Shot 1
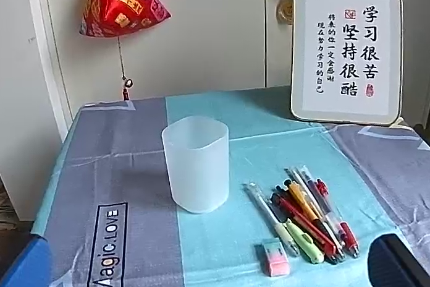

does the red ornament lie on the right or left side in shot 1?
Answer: left
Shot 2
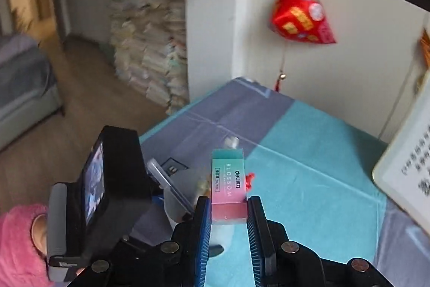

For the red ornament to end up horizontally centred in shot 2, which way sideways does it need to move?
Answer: left
